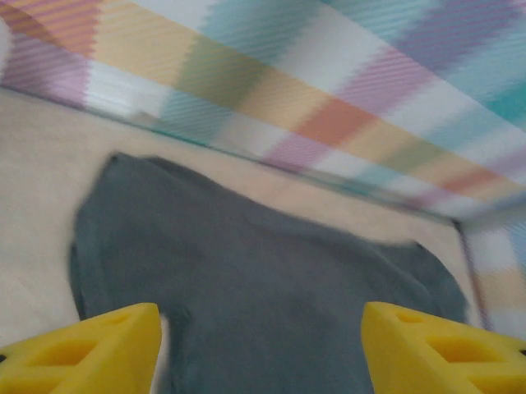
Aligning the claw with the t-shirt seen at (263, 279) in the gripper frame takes 0.007 metres right and 0.224 metres down.
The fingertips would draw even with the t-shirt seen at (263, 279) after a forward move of 0.283 metres.
